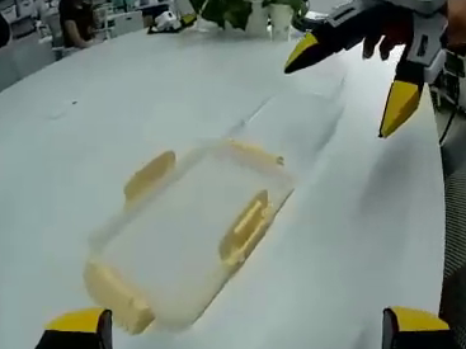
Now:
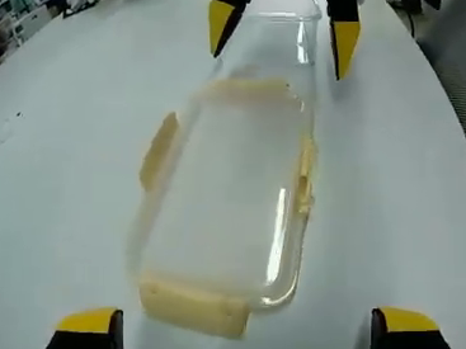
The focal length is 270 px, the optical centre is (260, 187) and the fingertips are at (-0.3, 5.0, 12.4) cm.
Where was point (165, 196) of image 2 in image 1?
[139, 213]
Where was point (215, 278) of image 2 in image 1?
[145, 286]
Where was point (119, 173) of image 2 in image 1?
[117, 182]
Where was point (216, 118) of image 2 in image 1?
[212, 169]
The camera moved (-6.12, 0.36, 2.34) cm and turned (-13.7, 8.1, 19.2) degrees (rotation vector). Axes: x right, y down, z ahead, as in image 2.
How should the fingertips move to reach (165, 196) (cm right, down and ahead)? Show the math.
Same point in image 1: (139, 213)
Lens distortion: large, but it mostly cancels out here
With the camera's turn undone = (139, 213) rotated by (13.7, -8.1, -19.2) degrees = (98, 196)
Shift in x = 98 − 165 = -67 px
Pixels from centre = 98 − 260 = -162 px
Depth = (focal length × move right − pixels from centre × move ahead) / shift = (270 × (-6.12) − (-162) × 2.34) / (-67) = (-1652.4 − (-379.08)) / (-67) = -1273.32 / (-67) = 19.0 cm
Right of the camera ≈ -7.0 cm
Down from the camera ≈ 0.6 cm
Offset = (right, down, depth) − fingertips = (-7.0, 0.6, 19.0) − (-0.3, 5.0, 12.4) = (-6.7, -4.4, 6.6) cm
Between the fingers? no
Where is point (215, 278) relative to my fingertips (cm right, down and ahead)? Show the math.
Same point in image 1: (145, 286)
Lens distortion: too large to triangulate
Depth by eye ≈ 15.4 cm
Right of the camera ≈ -2.7 cm
Down from the camera ≈ 5.5 cm
Offset = (right, down, depth) − fingertips = (-2.7, 5.5, 15.4) − (-0.3, 5.0, 12.4) = (-2.4, 0.5, 3.0) cm
Between the fingers? no
